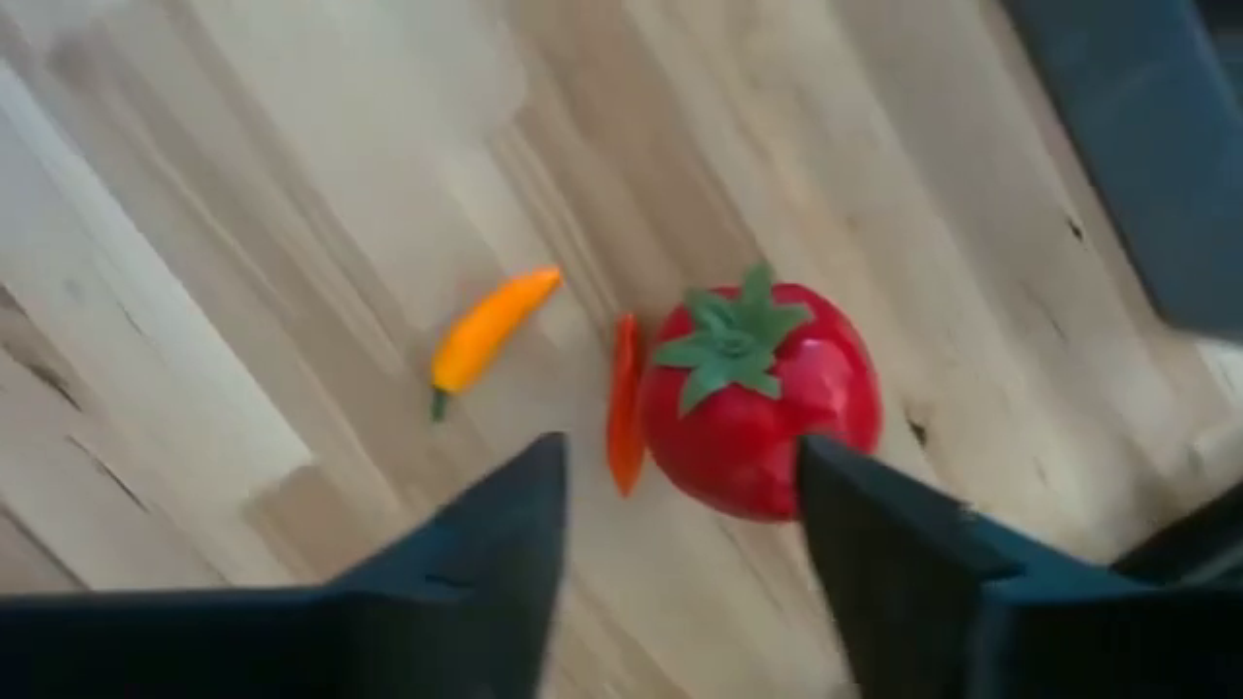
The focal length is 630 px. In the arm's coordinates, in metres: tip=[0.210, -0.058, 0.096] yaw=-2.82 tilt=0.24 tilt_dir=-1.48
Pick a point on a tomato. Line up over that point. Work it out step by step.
Tomato: pixel (758, 375)
Going straight down, the gripper lands at: (661, 395)
Offset right in the picture ≈ 0.022 m
Offset up in the picture ≈ 0.006 m
Picture right, in the arm's axes = (cos(yaw), sin(yaw)) = (cos(-2.82), sin(-2.82)) = (-0.949, -0.316)
Picture up, in the arm's axes = (-sin(yaw), cos(yaw)) = (0.316, -0.949)
Move = offset right × picture right + offset up × picture up = 0.022 × (-0.949, -0.316) + 0.006 × (0.316, -0.949) = (-0.019, -0.013) m
Target = tip + move = (0.210, -0.058) + (-0.019, -0.013) = (0.191, -0.071) m
Length of the move = √((-0.019)² + (-0.013)²) = 0.023 m
Lined up to begin with (within 0.02 m)? 0.023 ≥ 0.02, so no
